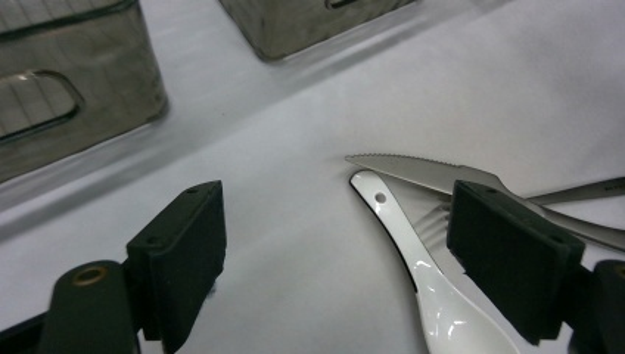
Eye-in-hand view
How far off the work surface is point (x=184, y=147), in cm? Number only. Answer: 0.0
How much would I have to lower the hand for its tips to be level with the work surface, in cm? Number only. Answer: 6.0
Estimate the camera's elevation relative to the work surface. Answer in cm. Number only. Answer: 16.3
